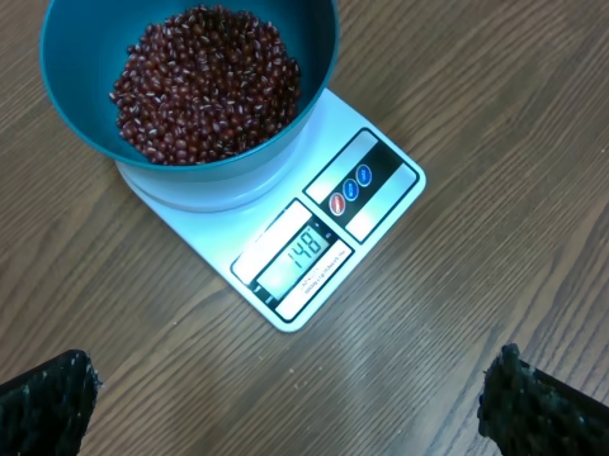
Horizontally, the blue bowl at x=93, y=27 is offset from the gripper to the left.
Compared with the fingertips, the scale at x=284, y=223 sits off to the side by 0.8cm left.
In the gripper's forward direction, the gap from the tips to the blue bowl measures 22.7cm.
For pointing at the blue bowl, the required shift in the wrist image is up.
